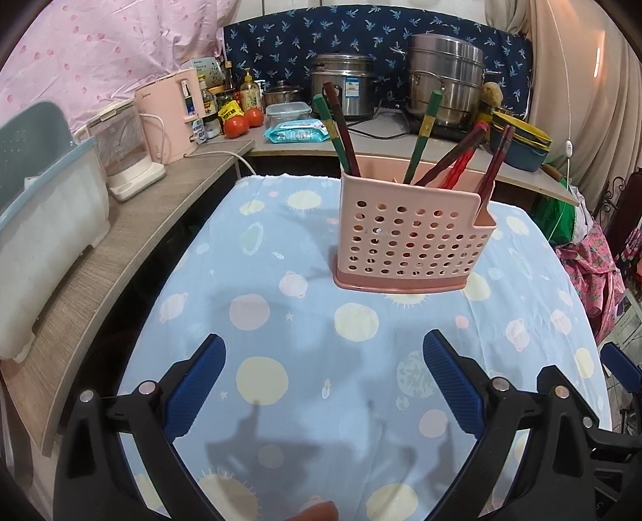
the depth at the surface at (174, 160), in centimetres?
55.3 centimetres
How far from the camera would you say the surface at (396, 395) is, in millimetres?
211 millimetres
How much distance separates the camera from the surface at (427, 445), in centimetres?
17.1 centimetres
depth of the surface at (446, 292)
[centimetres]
29.6 centimetres
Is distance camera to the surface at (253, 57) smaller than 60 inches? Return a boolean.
true
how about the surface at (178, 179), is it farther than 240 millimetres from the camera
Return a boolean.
true
